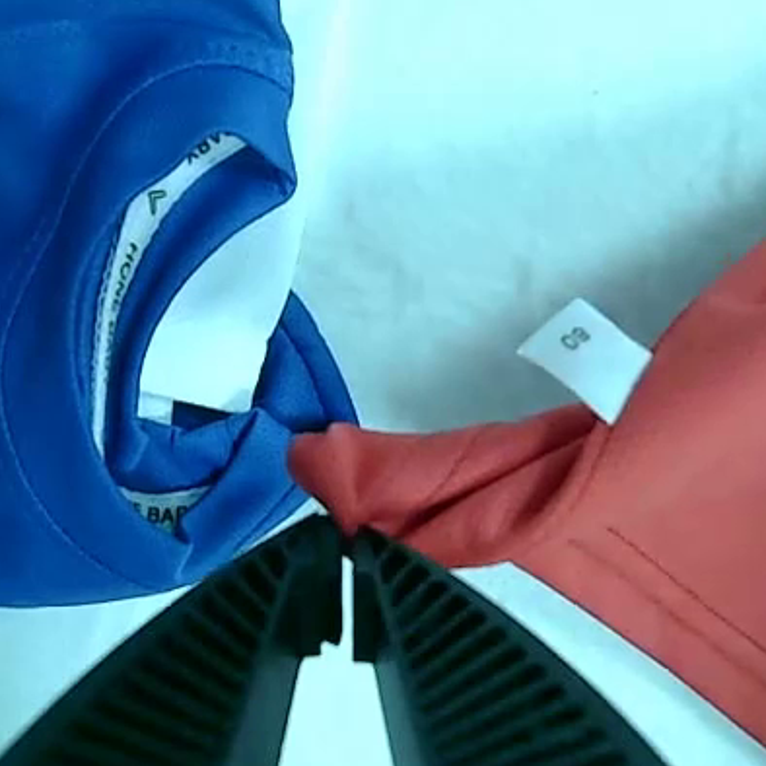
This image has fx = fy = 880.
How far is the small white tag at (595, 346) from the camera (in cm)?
16.9
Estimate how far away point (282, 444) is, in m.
0.185
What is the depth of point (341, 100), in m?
0.192
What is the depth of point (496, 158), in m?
0.194
